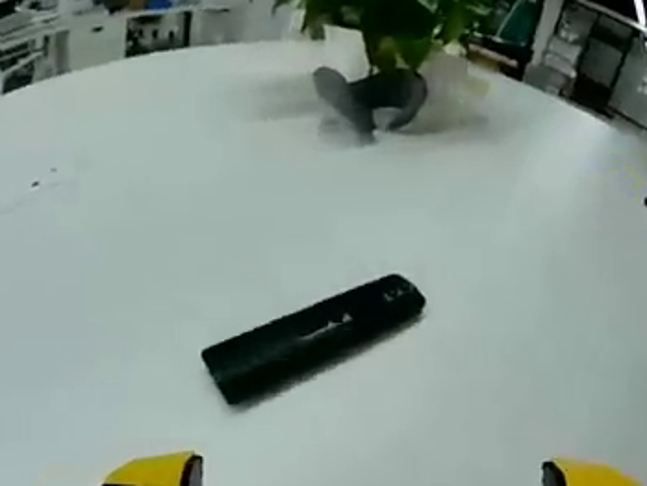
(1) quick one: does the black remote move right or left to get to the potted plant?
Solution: Right
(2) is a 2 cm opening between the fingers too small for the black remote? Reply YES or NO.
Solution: YES
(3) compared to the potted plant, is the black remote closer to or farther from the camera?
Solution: Closer
